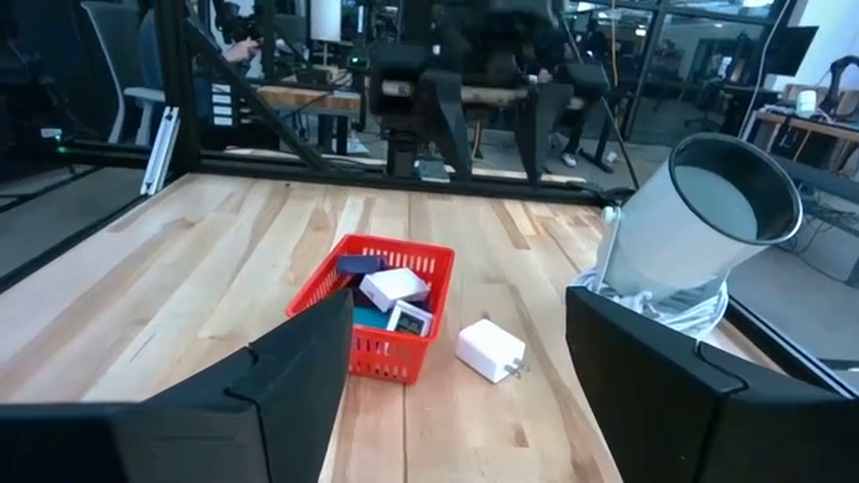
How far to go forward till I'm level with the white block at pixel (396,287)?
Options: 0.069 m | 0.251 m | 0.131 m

0.251 m

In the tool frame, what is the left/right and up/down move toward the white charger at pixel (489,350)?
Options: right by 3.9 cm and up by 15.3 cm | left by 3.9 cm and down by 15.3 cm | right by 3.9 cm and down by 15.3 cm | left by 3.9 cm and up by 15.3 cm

right by 3.9 cm and down by 15.3 cm

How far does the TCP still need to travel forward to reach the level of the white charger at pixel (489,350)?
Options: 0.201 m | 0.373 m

0.201 m

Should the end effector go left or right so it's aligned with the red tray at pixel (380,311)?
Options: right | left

left

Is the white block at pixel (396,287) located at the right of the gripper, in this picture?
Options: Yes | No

No

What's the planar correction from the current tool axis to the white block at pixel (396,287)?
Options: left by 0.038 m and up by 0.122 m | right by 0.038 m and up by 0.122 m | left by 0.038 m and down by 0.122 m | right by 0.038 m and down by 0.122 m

left by 0.038 m and down by 0.122 m

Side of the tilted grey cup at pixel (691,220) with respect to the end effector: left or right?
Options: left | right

right

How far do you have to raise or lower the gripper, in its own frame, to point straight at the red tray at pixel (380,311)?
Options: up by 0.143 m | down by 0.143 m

down by 0.143 m

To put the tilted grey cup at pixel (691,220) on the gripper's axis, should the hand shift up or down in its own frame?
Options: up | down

down

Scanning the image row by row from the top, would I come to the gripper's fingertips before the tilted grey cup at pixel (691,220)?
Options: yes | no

no

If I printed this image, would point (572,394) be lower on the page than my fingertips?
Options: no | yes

yes

